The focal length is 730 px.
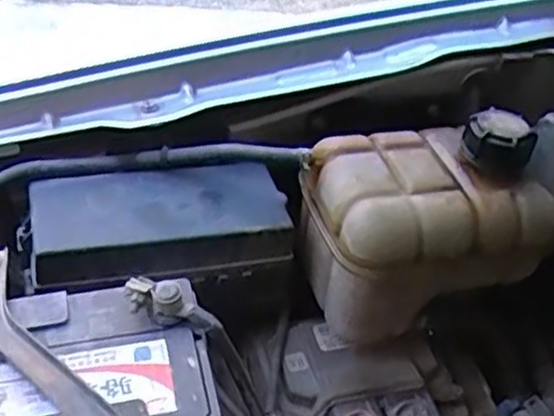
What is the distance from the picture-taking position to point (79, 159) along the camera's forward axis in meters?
0.60

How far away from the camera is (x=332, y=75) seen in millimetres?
663

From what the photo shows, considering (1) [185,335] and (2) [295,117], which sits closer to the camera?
(1) [185,335]

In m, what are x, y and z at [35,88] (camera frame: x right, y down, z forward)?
(-0.196, -0.097, 0.588)

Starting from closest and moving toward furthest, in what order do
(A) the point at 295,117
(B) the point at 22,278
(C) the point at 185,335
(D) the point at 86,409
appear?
(D) the point at 86,409 < (C) the point at 185,335 < (B) the point at 22,278 < (A) the point at 295,117

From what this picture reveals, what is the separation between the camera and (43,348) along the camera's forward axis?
456 mm

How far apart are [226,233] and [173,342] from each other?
138mm

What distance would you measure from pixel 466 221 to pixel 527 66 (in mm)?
215

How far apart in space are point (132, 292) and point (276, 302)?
22.1 cm

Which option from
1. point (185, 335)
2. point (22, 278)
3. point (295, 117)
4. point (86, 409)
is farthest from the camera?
point (295, 117)

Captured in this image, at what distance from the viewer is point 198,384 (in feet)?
1.48

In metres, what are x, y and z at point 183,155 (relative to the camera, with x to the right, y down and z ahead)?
(-0.080, -0.045, 0.622)

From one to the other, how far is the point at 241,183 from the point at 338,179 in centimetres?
9.1

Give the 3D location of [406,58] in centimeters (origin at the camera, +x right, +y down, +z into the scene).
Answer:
(12.0, -13.8, 67.3)

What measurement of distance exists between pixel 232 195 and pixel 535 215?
249 mm

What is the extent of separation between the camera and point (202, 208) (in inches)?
23.44

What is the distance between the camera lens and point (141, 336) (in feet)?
1.54

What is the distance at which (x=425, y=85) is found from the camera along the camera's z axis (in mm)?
690

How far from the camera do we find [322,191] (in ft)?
1.96

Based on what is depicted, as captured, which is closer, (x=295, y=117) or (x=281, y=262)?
(x=281, y=262)

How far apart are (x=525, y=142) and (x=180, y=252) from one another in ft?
0.96

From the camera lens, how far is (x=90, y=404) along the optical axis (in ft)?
1.40

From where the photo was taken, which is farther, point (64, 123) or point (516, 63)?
point (516, 63)
